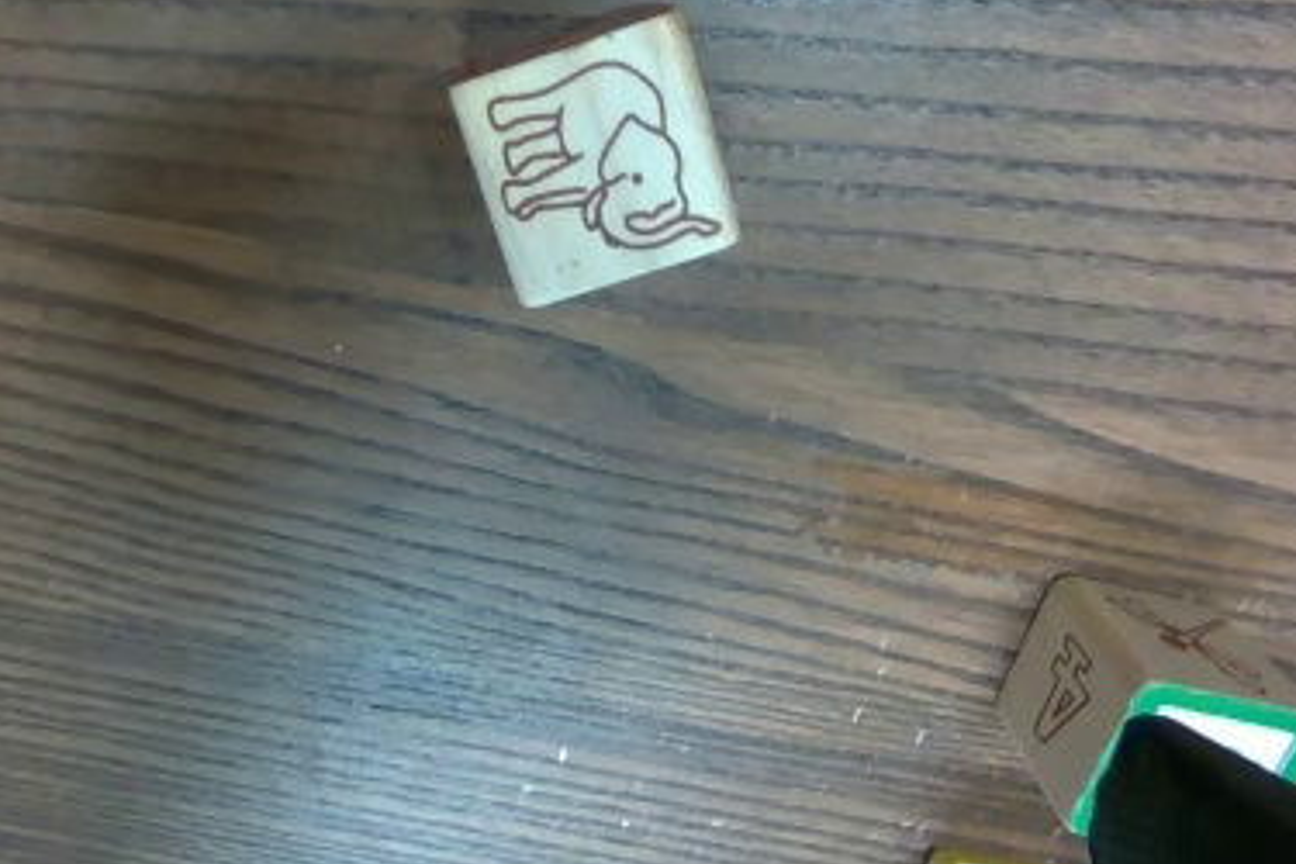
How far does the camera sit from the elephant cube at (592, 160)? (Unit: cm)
approx. 13.9 cm
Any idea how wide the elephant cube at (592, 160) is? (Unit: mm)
approx. 29 mm
